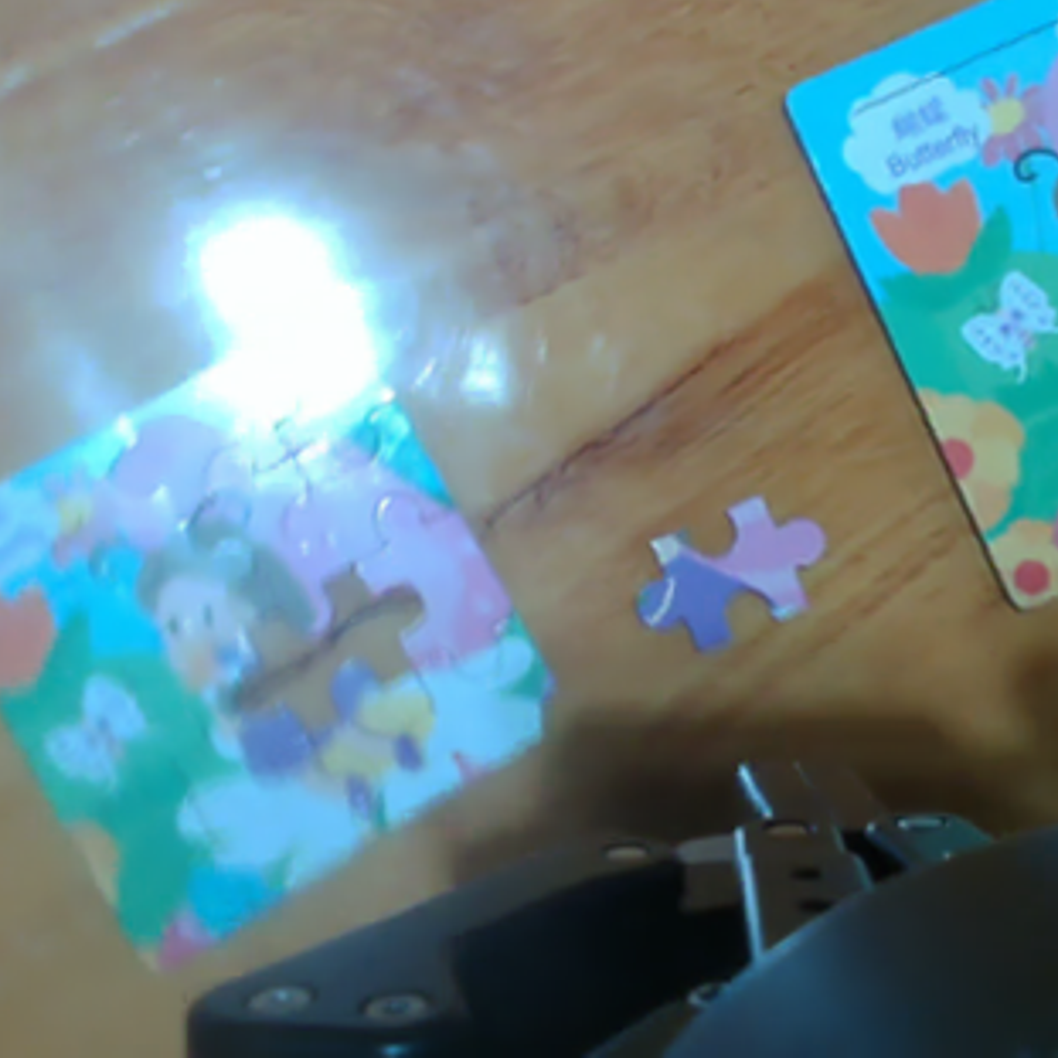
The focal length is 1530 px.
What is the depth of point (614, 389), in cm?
39.5
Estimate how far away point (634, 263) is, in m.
0.397
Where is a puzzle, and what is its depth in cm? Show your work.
Position in the image: (699, 586)
Edges: (640, 614), (821, 536)
Apparent size = sqrt((821 - 640)^2 + (614 - 536)^2) = 197 px
Real size ≈ 5.1 cm
Distance from the camera = focal length * real size / apparent size = 1530 * 5.1 / 197 = 39.6 cm
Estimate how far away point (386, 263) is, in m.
0.392
